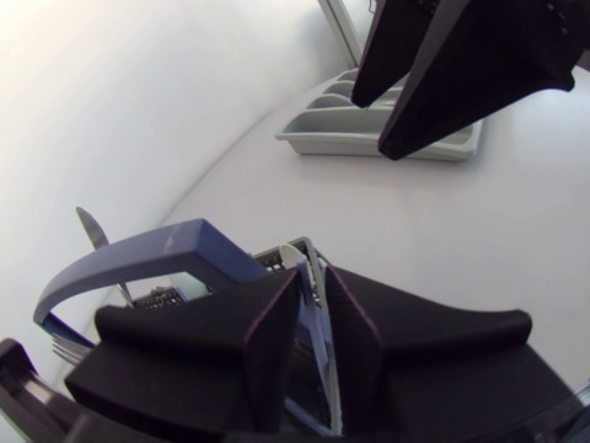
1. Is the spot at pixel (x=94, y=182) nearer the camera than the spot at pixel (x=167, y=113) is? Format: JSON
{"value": true}
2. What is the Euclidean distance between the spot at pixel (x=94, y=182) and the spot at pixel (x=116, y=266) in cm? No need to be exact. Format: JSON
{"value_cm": 59}
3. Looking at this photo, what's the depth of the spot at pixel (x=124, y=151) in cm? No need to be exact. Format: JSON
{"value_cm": 56}
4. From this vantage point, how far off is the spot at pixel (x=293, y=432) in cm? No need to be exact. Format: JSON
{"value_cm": 15}
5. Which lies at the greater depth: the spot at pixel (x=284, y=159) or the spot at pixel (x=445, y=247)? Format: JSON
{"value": "spot at pixel (x=284, y=159)"}
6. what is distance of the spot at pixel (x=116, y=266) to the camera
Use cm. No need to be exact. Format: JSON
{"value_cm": 9}
